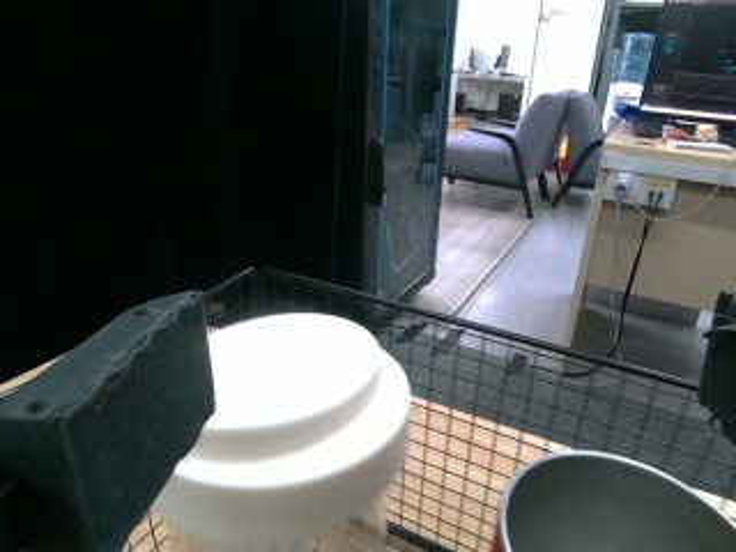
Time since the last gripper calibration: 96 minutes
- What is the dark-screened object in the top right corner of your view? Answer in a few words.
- A computer monitor.
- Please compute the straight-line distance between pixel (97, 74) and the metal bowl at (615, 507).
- 131 centimeters
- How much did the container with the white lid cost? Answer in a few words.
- I can't tell from the photo.
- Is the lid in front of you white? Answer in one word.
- Yes
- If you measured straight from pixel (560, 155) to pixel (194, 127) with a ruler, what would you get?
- 291 centimeters
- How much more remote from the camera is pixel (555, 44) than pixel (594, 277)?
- 277 centimeters
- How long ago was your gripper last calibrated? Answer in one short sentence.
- My gripper was last calibrated 96 minutes ago.
